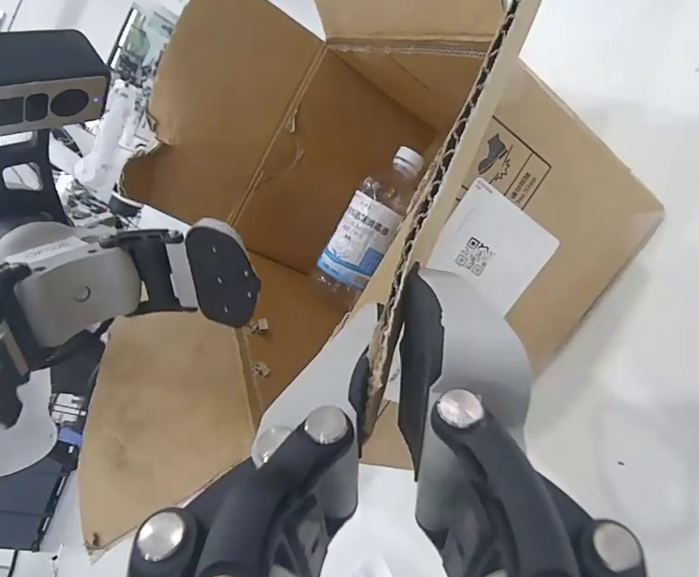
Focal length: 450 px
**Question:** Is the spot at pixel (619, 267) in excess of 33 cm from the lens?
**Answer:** nope

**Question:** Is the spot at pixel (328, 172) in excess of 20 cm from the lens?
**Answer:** yep

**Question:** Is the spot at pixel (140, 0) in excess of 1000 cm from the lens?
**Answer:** nope

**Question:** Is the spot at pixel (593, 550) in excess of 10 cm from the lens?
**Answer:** nope

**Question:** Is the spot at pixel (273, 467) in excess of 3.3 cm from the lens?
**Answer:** yep

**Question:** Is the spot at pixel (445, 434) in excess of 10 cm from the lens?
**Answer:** nope

